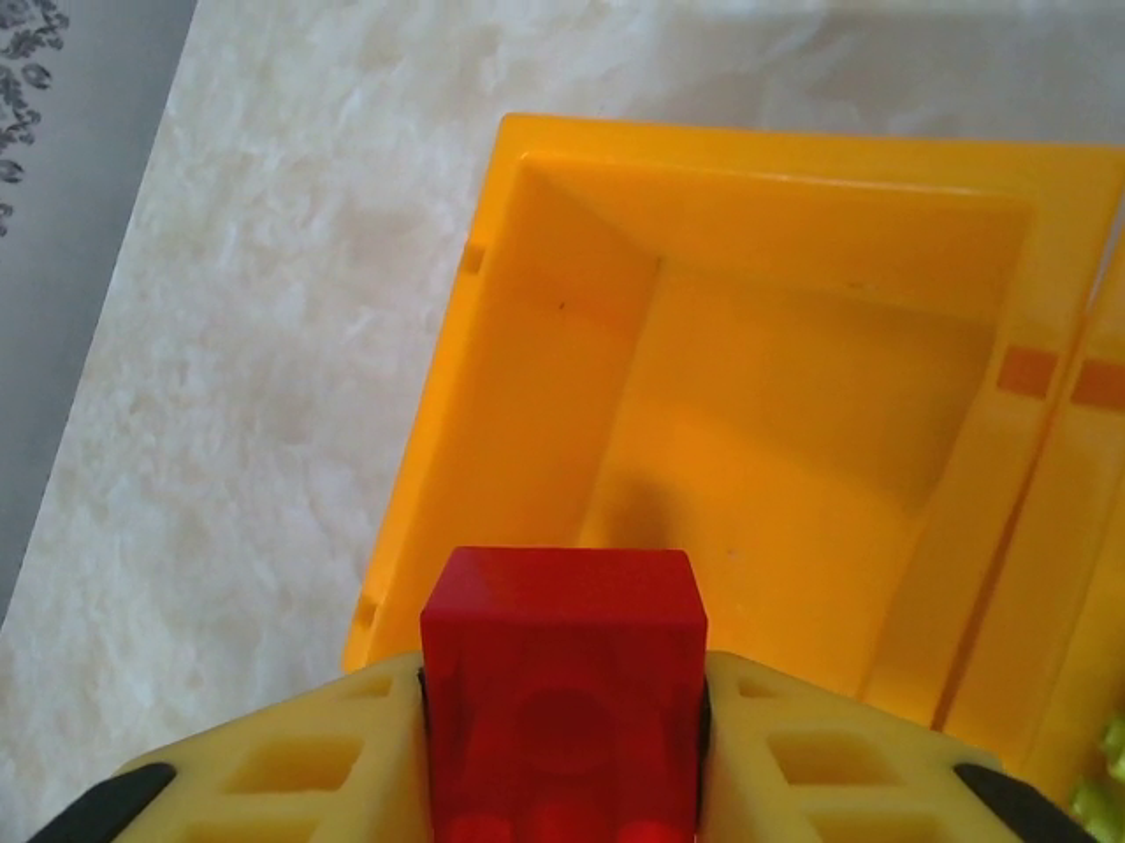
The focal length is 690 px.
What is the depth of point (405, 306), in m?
0.283
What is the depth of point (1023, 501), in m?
0.100
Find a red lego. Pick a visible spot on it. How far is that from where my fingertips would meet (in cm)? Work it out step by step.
Where the fingertips would meet: at (567, 690), depth ~ 9.3 cm
Red lego: at (565, 654), depth ~ 7.4 cm
Forward = object depth - fingertip depth = 7.4 - 9.3 = -1.9 cm
Right of the fingertips ~ 0.0 cm
Down from the fingertips ~ -1.1 cm
Distance = sqrt(forward**2 + right**2 + down**2) = sqrt((-1.9)**2 + 0.0**2 + (-1.1)**2) = 2.2 cm
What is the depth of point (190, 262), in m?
0.375
